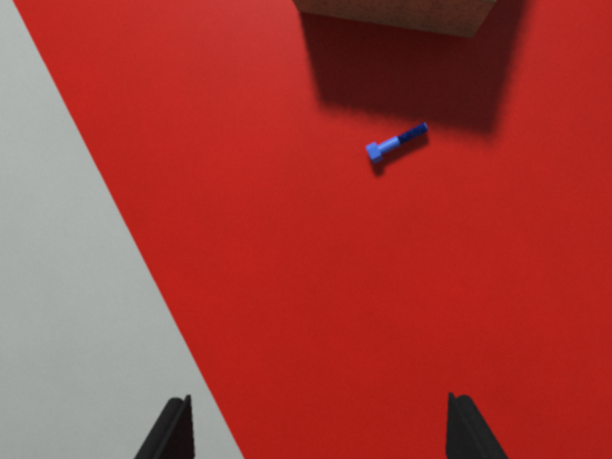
Camera-to-surface at 32,121 range?
(1) 11 in
(2) 6 in
(1) 11 in
How much distance separates the camera from the bolt at pixel 394,142?
(1) 17 in
(2) 9 in
(2) 9 in
Estimate depth: the surface at 563,259.
(1) 5 in
(2) 34 in
(3) 9 in
(4) 18 in
(3) 9 in
